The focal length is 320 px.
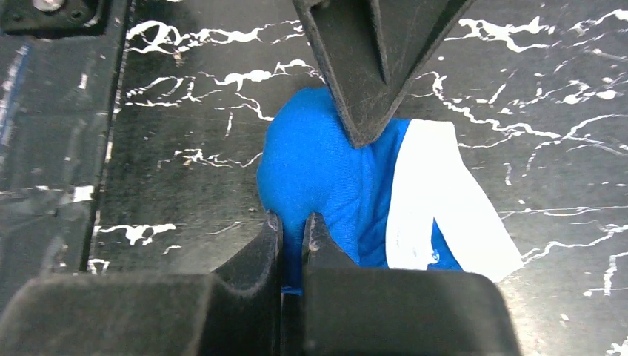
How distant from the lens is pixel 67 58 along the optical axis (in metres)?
0.215

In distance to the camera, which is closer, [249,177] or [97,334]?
[97,334]

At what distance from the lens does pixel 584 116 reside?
0.626 feet

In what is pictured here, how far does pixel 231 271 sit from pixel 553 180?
0.609 ft

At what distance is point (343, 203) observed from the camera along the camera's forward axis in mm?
147

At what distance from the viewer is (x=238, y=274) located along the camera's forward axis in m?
0.078

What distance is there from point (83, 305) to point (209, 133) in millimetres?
171

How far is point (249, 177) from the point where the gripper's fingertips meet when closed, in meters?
0.050

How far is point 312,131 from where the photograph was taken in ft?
0.477

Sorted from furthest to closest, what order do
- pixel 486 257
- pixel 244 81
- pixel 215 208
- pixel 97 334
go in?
pixel 244 81 > pixel 215 208 > pixel 486 257 > pixel 97 334

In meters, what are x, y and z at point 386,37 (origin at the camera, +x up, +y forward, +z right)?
(0.053, 0.118, 0.027)

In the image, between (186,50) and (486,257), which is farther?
(186,50)

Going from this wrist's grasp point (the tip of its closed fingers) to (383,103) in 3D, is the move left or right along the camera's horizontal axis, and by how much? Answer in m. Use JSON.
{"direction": "right", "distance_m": 0.038}

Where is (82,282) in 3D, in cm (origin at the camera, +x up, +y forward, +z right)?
(-1.1, 3.3, -2.4)

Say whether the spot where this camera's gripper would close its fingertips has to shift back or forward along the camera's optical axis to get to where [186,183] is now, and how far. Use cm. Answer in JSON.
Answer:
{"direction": "forward", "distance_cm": 3.4}

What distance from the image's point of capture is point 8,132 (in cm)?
19.7

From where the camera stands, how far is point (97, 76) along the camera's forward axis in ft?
0.687

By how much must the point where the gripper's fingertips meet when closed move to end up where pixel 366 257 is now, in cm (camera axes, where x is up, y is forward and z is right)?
(-1.8, 0.2, 3.2)

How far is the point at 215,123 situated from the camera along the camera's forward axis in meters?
0.195

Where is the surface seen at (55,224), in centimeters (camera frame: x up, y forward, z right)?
(-2.4, 17.9, -14.6)

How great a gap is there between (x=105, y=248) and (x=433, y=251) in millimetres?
171

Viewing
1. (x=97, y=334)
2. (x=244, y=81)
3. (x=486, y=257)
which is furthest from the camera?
(x=244, y=81)

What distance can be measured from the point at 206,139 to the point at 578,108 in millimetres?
225

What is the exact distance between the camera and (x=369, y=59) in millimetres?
126

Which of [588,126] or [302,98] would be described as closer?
[302,98]

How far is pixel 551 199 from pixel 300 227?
14.5cm

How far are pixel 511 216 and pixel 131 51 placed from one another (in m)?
0.257
